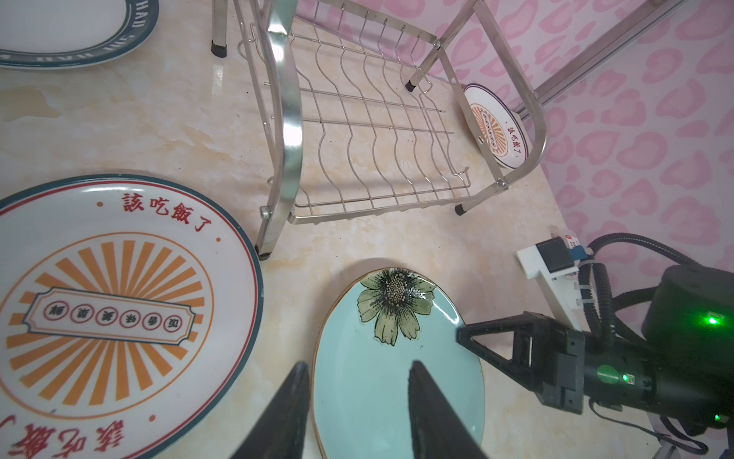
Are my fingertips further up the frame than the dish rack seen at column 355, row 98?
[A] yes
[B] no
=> B
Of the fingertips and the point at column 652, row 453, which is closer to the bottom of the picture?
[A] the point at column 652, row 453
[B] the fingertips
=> A
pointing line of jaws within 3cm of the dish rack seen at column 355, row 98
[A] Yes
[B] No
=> B
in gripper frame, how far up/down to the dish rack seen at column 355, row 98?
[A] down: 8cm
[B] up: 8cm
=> B
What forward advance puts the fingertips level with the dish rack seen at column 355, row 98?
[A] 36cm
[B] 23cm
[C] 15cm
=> A
